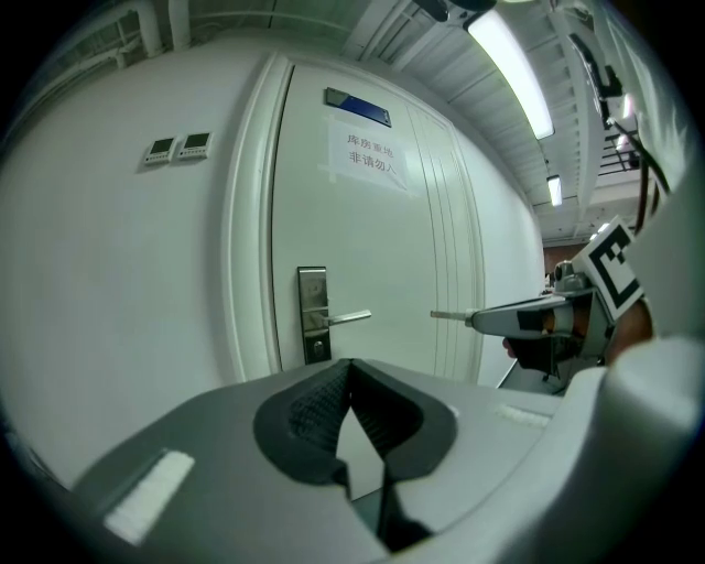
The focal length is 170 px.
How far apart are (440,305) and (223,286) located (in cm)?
67.3

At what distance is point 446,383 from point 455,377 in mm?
833

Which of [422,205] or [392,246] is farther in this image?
[422,205]

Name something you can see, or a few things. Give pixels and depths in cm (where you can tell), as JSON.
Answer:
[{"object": "handle", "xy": [348, 317], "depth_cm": 35.7}, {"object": "lock plate", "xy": [312, 313], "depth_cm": 37.5}, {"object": "key", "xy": [449, 315]}]

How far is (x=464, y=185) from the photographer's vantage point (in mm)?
714

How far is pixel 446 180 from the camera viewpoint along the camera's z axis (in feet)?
2.15

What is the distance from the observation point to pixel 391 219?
49.6 cm

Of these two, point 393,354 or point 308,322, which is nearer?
point 308,322

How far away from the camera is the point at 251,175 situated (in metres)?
0.32

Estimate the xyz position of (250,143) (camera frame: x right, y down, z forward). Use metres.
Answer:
(-0.254, -0.345, 0.306)

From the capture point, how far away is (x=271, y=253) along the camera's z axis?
13.82 inches

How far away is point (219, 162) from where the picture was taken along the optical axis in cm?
28.6

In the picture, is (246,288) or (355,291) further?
(355,291)

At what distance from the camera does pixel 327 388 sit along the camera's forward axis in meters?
0.08

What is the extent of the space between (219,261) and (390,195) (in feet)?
1.67

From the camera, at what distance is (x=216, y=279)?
0.948 ft

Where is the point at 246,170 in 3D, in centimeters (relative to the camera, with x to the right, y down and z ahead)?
(-24.8, -26.0, 30.7)

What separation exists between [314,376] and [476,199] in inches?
43.17
